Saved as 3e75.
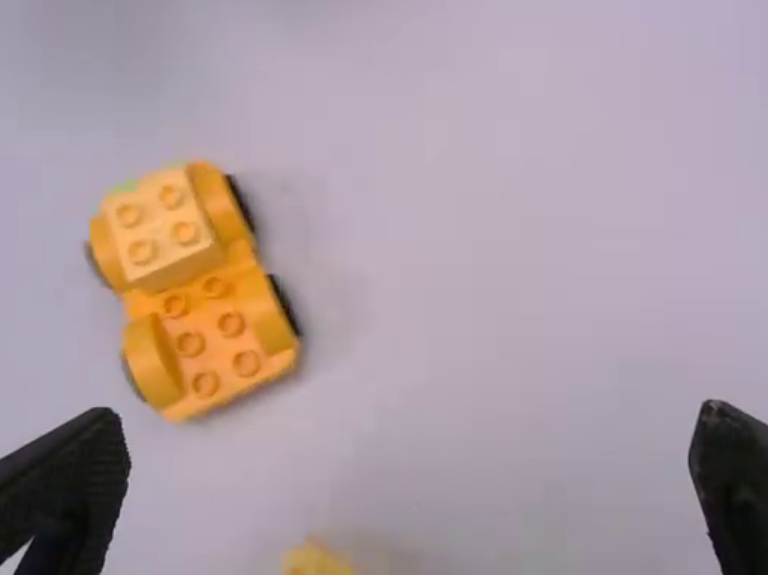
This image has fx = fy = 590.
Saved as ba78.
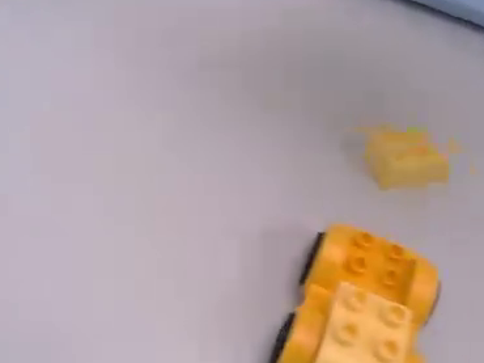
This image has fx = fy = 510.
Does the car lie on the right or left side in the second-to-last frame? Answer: left
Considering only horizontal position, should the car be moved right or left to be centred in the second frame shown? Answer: left
